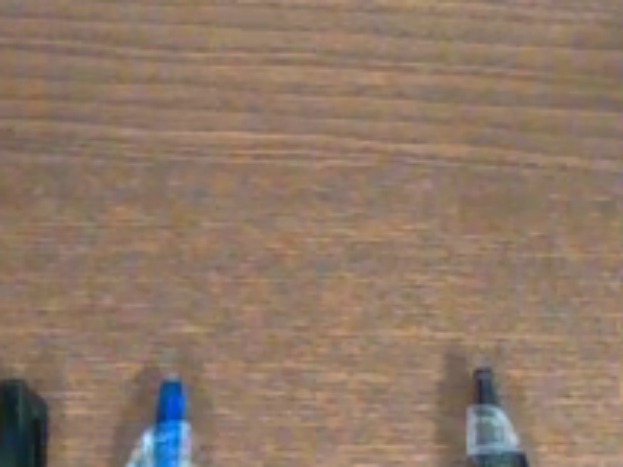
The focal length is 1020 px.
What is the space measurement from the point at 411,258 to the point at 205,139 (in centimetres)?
6.1

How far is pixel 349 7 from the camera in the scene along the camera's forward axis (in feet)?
0.912

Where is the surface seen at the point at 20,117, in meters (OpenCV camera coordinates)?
(-0.075, -0.029, 0.264)

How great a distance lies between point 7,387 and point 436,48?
0.458 ft

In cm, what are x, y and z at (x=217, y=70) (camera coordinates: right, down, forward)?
(-2.5, -4.2, 27.1)

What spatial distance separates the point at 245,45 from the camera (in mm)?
273

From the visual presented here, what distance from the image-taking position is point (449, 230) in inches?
10.13

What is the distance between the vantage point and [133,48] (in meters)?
0.272

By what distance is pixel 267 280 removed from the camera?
0.251 m

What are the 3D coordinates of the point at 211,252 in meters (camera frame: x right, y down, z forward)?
(-0.025, 0.005, 0.253)

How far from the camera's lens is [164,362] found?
0.799ft

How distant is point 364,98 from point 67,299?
0.092 m

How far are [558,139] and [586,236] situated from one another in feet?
0.090

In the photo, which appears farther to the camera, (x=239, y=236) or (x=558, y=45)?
(x=558, y=45)

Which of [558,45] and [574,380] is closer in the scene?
[574,380]

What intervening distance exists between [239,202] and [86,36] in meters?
0.062

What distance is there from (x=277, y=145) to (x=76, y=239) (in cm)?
5.6

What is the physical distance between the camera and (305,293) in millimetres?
250

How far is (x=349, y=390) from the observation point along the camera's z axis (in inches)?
9.55

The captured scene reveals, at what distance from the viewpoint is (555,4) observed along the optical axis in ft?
0.921
